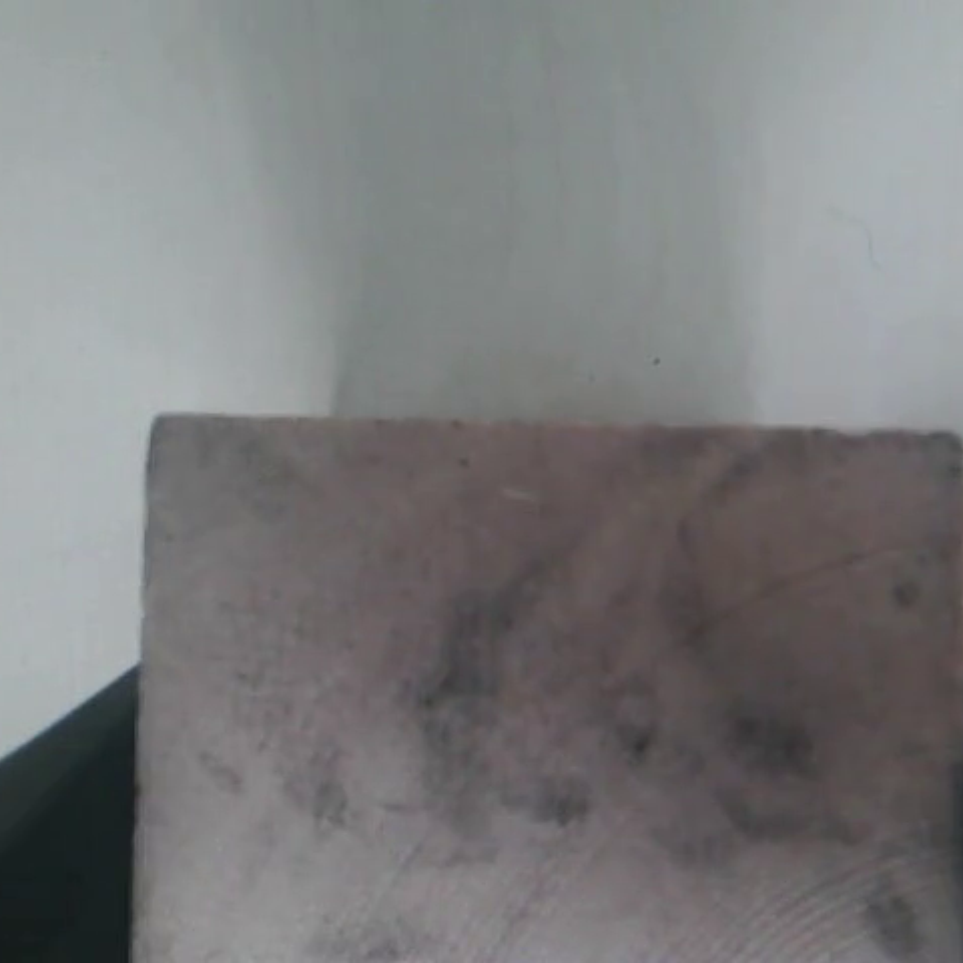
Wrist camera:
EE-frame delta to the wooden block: 1 mm right, then 27 mm up, then 37 mm back
